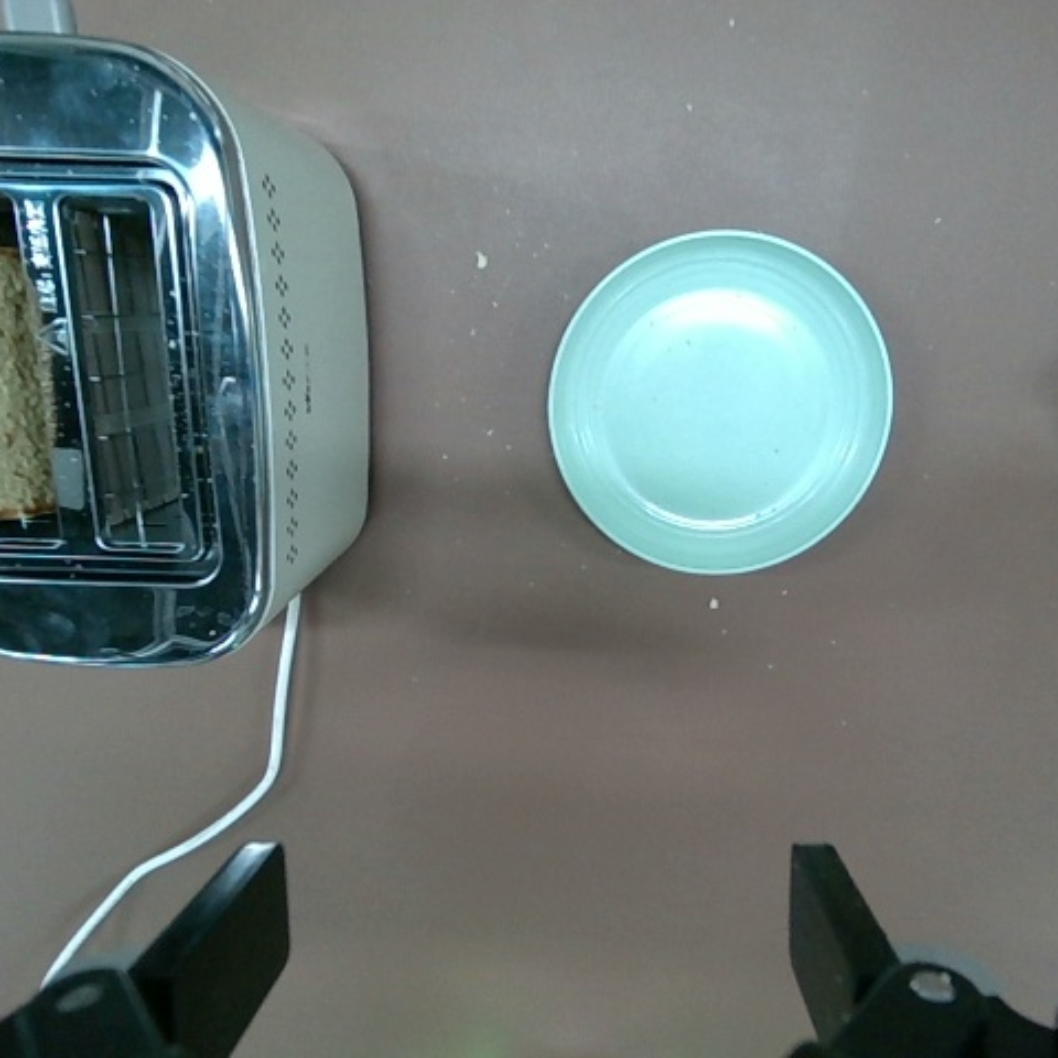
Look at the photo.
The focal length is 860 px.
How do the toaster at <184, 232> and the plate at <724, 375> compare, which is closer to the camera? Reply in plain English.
In the depth comparison of the toaster at <184, 232> and the plate at <724, 375>, the closer one is the toaster.
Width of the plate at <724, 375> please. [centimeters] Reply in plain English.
The breadth of the plate at <724, 375> is about 19.8 cm.
